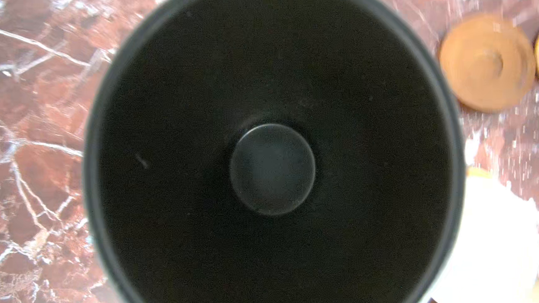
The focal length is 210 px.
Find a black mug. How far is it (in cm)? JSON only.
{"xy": [284, 161], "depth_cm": 14.7}
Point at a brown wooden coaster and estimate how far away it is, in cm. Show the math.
Location: (486, 52)
Edges: (467, 18), (511, 106)
Size in pixels = √((511 − 467)² + (106 − 18)²) = 98 px
Real size ≈ 11.0 cm
Distance = focal length × real size / size in pixels = 210 × 11.0 / 98 = 23.6 cm
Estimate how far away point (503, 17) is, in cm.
26.2
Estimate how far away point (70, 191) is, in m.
0.255
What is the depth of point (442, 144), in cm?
5.1
